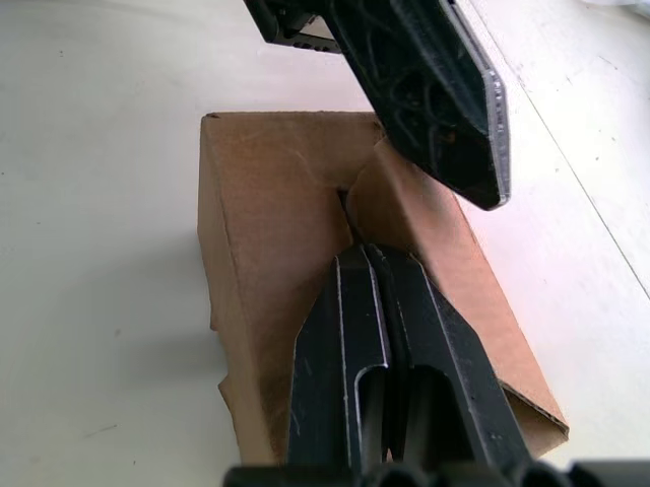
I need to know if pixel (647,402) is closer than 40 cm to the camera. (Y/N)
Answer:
Y
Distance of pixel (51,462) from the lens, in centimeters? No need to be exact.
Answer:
11
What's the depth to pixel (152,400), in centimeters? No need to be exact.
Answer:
13
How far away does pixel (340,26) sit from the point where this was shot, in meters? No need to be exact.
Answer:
0.09
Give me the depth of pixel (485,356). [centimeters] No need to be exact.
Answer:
6
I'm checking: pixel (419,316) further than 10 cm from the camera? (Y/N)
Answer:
N
